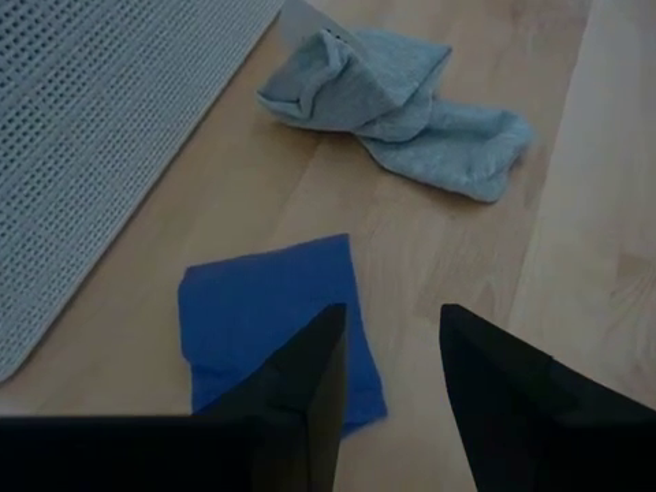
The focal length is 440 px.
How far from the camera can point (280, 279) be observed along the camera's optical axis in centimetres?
21.3

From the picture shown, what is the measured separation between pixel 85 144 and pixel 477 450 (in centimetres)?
21.6

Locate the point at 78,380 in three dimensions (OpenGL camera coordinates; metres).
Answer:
(-0.116, -0.063, -0.211)

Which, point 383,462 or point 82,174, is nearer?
point 383,462

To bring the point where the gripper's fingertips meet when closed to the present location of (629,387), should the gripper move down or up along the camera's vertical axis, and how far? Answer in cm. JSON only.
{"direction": "down", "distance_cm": 3.9}

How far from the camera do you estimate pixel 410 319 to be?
202mm

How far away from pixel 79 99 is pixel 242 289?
112 millimetres

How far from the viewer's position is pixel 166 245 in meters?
0.241

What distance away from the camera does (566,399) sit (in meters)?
0.060

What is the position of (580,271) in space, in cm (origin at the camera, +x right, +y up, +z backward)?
(12.0, -1.2, -20.1)

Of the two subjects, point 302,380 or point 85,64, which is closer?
point 302,380

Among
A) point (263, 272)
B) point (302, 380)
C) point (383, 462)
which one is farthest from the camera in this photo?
point (263, 272)

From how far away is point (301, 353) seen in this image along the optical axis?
7.9 centimetres

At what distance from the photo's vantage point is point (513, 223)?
0.714 feet

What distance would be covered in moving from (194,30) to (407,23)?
0.463 ft

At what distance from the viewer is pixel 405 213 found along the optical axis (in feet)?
0.751

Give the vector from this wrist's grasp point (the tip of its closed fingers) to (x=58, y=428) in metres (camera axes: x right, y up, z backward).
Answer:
(-0.039, 0.005, 0.072)

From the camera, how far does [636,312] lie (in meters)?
0.189

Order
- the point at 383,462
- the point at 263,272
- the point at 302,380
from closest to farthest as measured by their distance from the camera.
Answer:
the point at 302,380 < the point at 383,462 < the point at 263,272

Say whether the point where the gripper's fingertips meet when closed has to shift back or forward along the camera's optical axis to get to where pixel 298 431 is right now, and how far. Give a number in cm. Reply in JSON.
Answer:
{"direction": "back", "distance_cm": 5.2}

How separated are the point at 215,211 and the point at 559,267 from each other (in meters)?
0.180

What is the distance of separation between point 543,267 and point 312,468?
0.176m

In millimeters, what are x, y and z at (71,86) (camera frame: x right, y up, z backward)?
(-111, 69, -199)

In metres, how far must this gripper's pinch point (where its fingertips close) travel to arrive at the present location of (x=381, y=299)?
0.101

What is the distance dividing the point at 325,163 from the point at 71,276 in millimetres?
146

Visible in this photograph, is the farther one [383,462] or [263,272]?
[263,272]

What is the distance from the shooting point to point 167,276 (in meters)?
0.231
